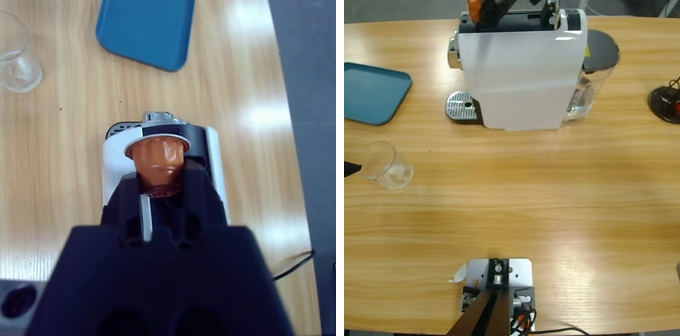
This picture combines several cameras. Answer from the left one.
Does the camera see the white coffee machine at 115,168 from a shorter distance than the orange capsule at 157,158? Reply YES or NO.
NO
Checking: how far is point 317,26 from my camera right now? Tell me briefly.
It's roughly 1.669 m from the lens.
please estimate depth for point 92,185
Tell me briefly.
It's about 0.331 m away.
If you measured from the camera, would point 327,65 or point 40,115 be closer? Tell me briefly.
Point 40,115, by the look of it.
